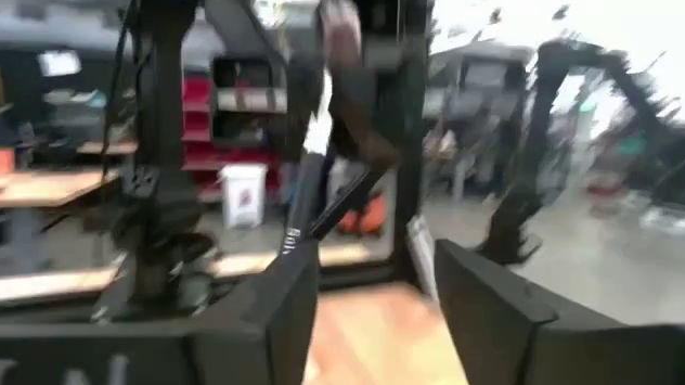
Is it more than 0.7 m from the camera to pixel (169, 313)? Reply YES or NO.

NO

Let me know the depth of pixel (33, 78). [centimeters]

approximately 303.6 cm

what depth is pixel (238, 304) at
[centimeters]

approximately 6.6 cm

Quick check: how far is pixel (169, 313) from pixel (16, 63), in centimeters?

approximately 380.7 cm

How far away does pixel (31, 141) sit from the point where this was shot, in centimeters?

approximately 210.2 cm

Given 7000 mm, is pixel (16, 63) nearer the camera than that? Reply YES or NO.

YES

